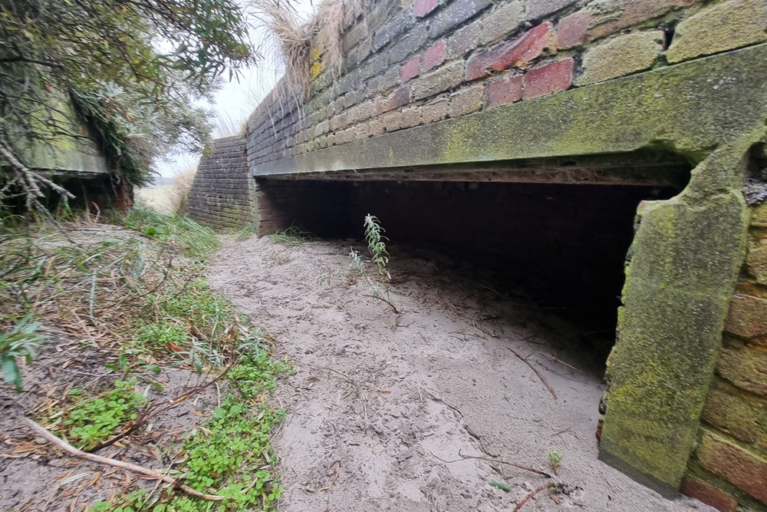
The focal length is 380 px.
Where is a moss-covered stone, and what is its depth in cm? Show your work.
Position in the image: (674, 320)
Opposite edges: (634, 477), (720, 148)
Apparent span = sqrt((720 - 634)^2 + (477 - 148)^2) = 340 px
True span ≈ 51.1 cm
Distance = focal length * true span / apparent span = 380 * 51.1 / 340 = 57.1 cm
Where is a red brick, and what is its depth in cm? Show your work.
Position in the image: (514, 52)
Opposite edges: (466, 73), (555, 34)
Apparent span = sqrt((555 - 466)^2 + (73 - 34)^2) = 97 px
True span ≈ 18.2 cm
Distance = focal length * true span / apparent span = 380 * 18.2 / 97 = 71.3 cm
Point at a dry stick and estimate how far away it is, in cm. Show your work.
Position in the image: (116, 463)
Opposite edges: (24, 420), (222, 500)
Apparent span = sqrt((222 - 24)^2 + (500 - 420)^2) = 214 px
True span ≈ 38.8 cm
Distance = focal length * true span / apparent span = 380 * 38.8 / 214 = 68.9 cm
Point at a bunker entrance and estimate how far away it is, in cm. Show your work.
Position in the image: (493, 229)
Opposite edges: (260, 196), (628, 248)
Apparent span = sqrt((628 - 260)^2 + (248 - 196)^2) = 372 px
True span ≈ 175.1 cm
Distance = focal length * true span / apparent span = 380 * 175.1 / 372 = 178.9 cm
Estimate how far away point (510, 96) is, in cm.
72.7
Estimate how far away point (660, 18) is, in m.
0.544
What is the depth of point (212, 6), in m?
0.902
